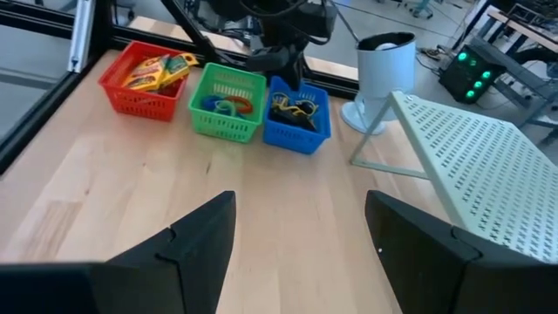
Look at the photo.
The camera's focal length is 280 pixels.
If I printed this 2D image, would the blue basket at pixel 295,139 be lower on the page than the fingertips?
No.
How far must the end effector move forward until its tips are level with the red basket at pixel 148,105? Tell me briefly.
0.344 meters or so.
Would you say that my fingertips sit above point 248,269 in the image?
Yes.
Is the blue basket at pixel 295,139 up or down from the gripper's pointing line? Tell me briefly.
Go down.
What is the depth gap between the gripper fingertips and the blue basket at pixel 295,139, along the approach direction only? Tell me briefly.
Around 0.361 meters to go.
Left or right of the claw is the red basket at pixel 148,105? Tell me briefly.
The answer is left.
